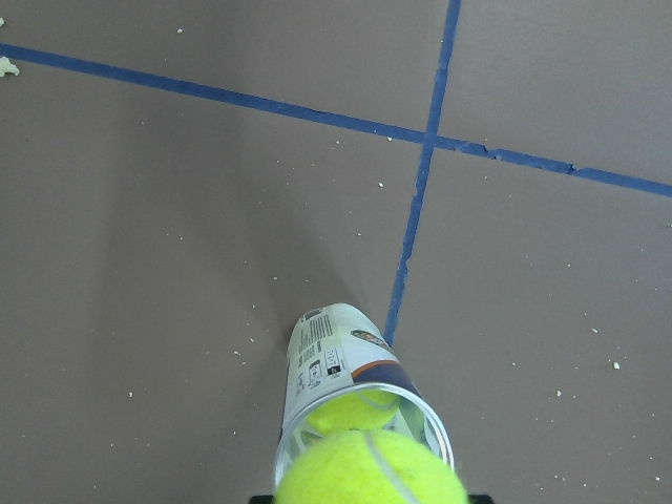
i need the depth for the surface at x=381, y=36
40 centimetres
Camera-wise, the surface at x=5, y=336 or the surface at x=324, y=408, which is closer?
the surface at x=324, y=408
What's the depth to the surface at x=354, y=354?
25 centimetres
